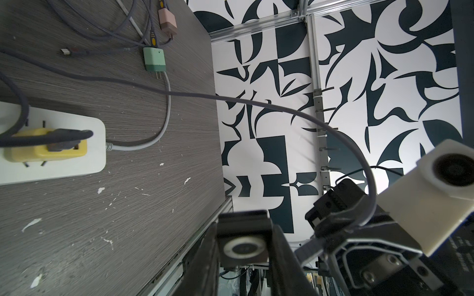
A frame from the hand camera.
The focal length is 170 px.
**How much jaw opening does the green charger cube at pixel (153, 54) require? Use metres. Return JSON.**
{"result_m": 0.042}

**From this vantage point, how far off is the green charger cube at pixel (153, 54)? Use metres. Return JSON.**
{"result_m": 0.361}

